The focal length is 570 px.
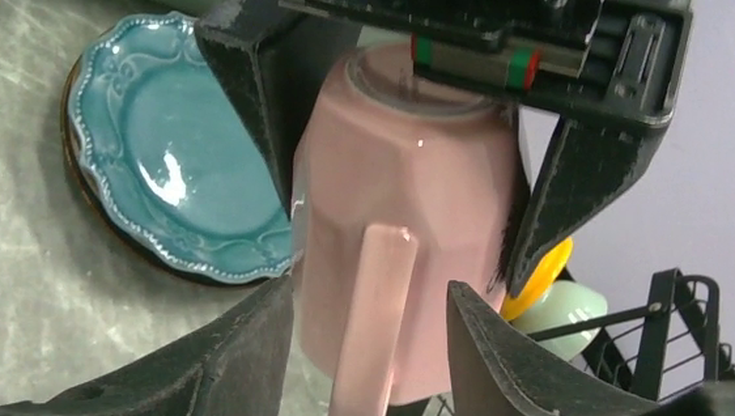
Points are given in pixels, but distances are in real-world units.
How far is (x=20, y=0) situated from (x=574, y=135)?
405 mm

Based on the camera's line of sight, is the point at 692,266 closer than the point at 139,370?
No

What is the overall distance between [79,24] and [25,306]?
0.680 feet

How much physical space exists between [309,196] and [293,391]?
30.9 centimetres

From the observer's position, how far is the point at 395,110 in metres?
0.15

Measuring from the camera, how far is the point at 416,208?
15.3 cm

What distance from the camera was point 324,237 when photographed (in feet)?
0.56

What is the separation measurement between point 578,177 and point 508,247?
43mm

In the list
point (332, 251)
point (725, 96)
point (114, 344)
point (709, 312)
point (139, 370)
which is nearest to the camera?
point (139, 370)

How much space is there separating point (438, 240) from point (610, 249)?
670 millimetres

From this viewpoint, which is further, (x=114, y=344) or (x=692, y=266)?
(x=692, y=266)

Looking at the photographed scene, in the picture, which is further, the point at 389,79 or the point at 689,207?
the point at 689,207

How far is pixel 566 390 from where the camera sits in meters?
0.08

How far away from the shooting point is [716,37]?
2.240 ft

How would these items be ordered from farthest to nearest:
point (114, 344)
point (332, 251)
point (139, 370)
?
point (114, 344)
point (332, 251)
point (139, 370)

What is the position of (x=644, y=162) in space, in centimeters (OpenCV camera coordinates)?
(6.4, -1.0, 12.9)

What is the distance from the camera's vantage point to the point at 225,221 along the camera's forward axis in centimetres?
41.2

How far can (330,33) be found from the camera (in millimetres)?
188

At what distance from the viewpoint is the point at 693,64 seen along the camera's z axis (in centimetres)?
69.7

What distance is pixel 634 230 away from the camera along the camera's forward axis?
731mm

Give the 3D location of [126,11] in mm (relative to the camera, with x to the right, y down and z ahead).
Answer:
(-187, -152, 449)

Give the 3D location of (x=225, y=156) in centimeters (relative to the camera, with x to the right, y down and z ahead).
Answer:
(-10.7, -3.9, 43.3)

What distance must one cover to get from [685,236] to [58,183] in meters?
0.68
